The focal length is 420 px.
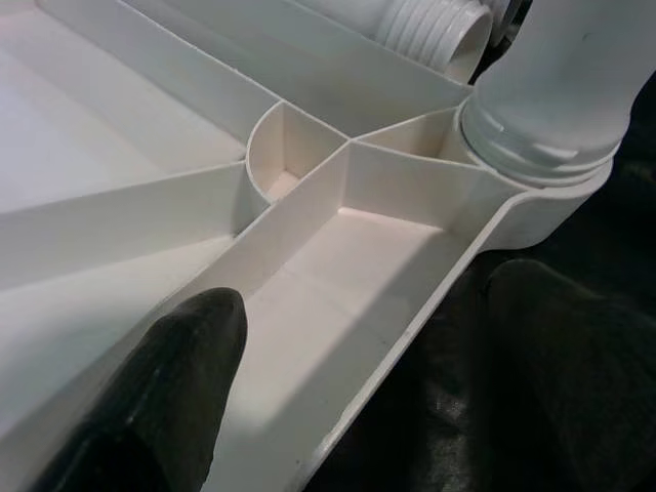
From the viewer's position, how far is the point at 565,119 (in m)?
0.128

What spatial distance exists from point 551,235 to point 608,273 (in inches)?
0.92

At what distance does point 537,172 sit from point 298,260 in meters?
0.089

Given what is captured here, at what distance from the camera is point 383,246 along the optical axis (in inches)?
6.31

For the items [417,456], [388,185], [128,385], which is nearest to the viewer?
[128,385]

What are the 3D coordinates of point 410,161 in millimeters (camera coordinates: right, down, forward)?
(28, -31, 150)

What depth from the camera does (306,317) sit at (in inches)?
5.59

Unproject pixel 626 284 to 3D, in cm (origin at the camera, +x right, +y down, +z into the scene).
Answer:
(10.7, 1.3, 15.0)

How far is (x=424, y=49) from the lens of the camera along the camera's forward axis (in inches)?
7.10

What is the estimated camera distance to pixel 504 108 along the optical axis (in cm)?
13.7

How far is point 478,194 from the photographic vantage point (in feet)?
0.493

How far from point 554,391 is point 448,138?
11.2 cm

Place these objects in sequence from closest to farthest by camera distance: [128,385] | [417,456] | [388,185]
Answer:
[128,385] → [417,456] → [388,185]

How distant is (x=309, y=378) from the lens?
0.129 meters

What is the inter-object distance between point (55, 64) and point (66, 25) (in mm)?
33

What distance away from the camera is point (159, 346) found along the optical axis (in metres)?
0.066

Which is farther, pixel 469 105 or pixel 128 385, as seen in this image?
pixel 469 105

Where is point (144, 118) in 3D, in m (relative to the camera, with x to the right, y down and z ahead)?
(-0.088, -0.060, 0.191)

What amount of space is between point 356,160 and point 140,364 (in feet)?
0.366

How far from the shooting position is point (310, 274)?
15.2 cm

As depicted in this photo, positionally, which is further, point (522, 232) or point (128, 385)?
point (522, 232)

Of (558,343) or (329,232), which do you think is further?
(329,232)

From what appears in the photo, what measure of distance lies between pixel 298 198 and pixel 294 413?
68 millimetres
